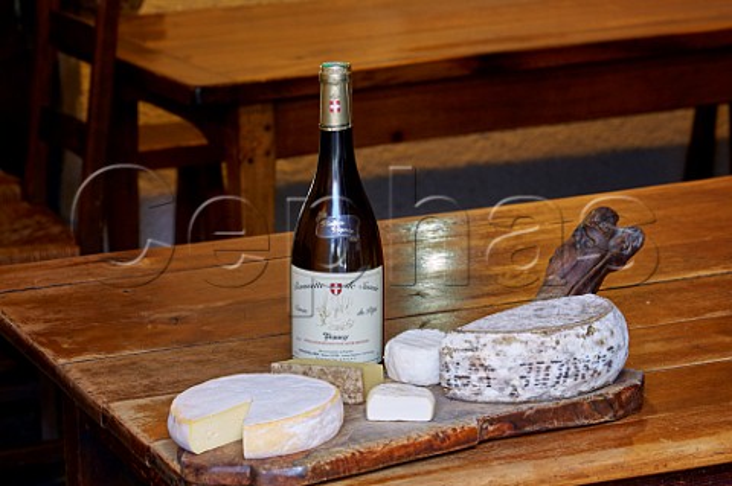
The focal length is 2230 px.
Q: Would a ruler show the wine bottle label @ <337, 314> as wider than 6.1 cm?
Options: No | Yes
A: Yes
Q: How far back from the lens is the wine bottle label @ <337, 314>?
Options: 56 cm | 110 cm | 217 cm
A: 217 cm
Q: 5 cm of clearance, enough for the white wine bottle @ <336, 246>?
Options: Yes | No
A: No
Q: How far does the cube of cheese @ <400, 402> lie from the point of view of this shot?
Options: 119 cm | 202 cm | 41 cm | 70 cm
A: 202 cm
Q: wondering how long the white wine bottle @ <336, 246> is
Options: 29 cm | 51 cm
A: 29 cm
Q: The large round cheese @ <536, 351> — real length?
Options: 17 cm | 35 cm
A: 17 cm
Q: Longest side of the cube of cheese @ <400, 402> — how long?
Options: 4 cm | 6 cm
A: 6 cm
